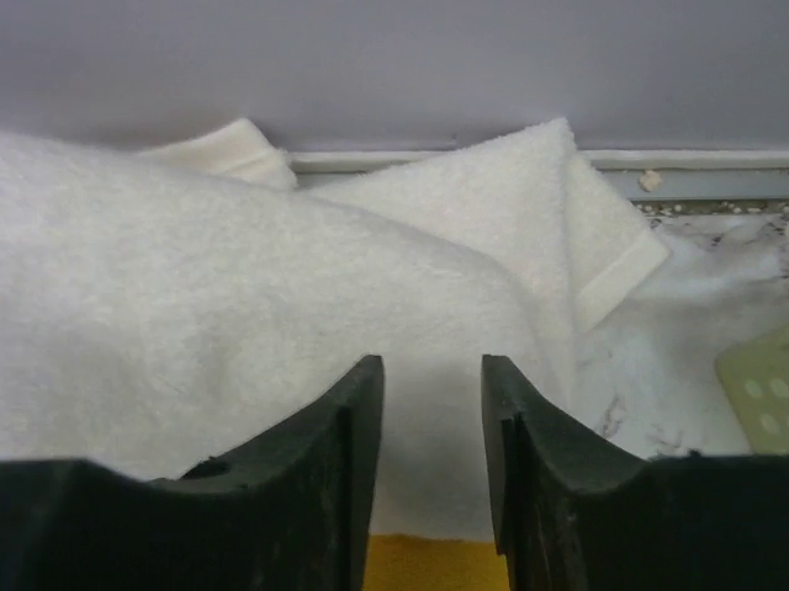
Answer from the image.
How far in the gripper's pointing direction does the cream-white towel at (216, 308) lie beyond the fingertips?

I'd say 2.8 cm.

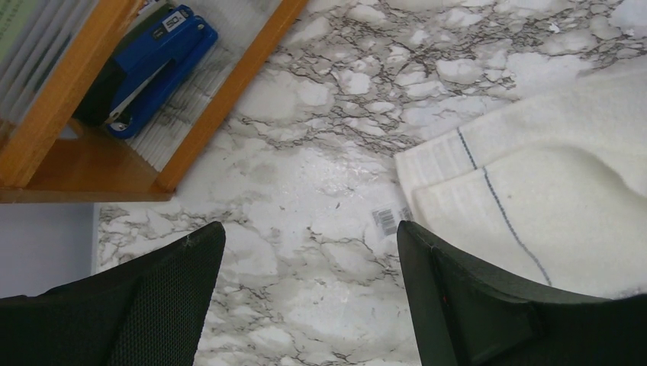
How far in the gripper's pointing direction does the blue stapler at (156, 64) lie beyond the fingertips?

I'd say 20.7 cm.

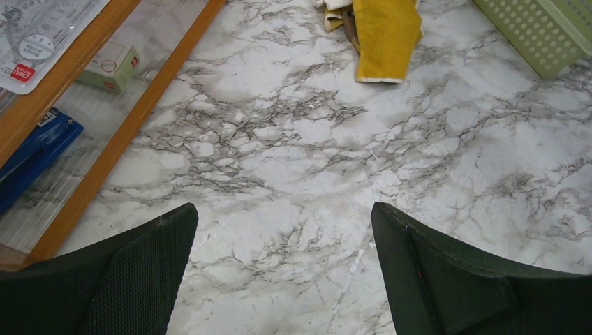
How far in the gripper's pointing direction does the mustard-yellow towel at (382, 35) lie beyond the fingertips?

I'd say 39.3 cm.

